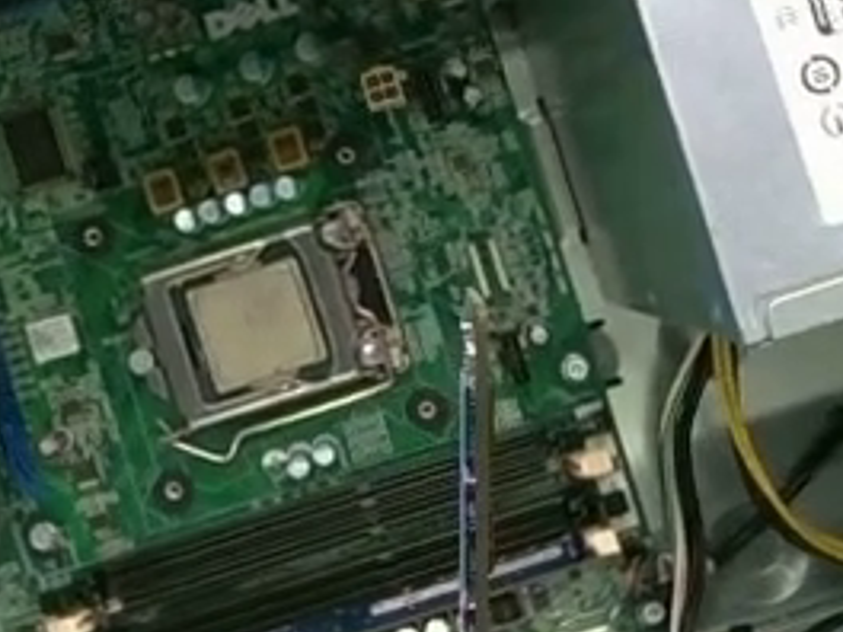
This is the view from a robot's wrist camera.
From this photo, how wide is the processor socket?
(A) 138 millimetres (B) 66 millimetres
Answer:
B
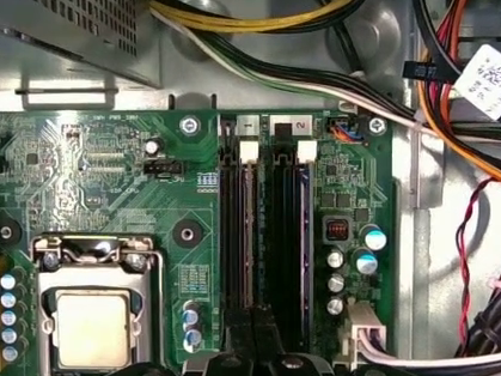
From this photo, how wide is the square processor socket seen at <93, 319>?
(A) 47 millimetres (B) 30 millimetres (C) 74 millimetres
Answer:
B
